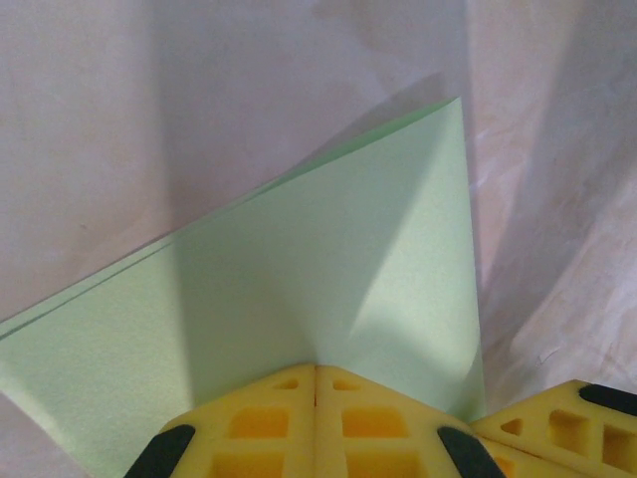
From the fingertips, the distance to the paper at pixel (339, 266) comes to 1.2 inches.
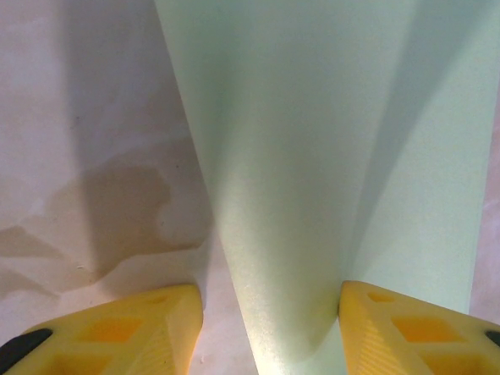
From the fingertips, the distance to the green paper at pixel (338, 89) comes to 2.3 inches.
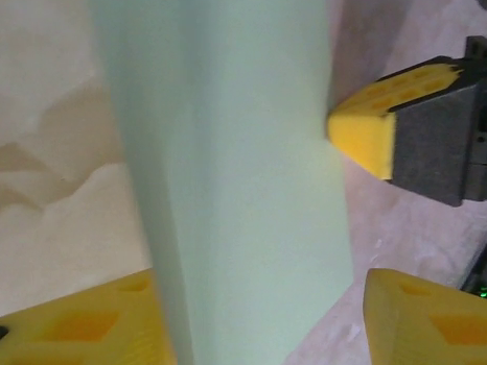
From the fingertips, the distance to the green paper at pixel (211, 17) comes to 3.7 inches.
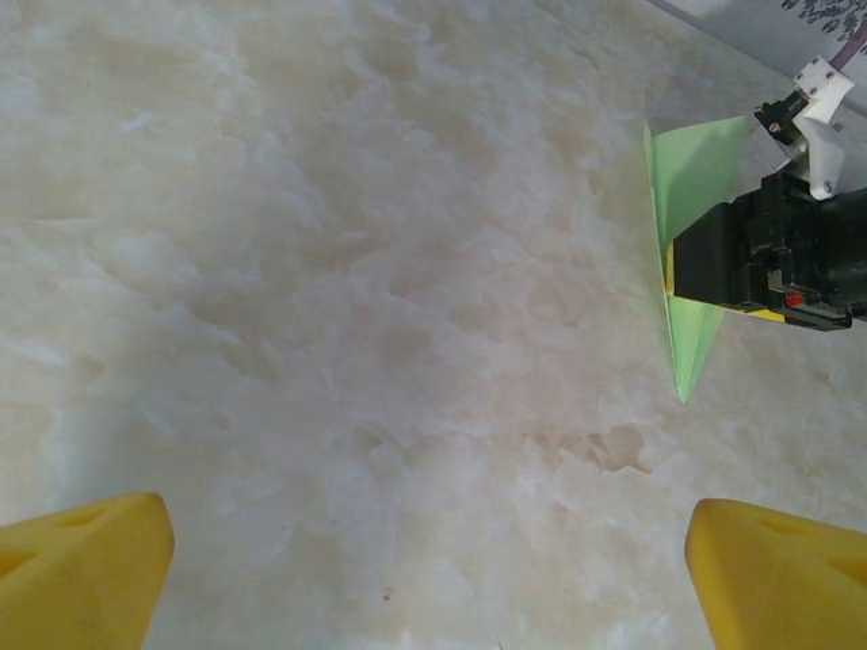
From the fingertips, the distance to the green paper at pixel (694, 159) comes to 14.8 inches.
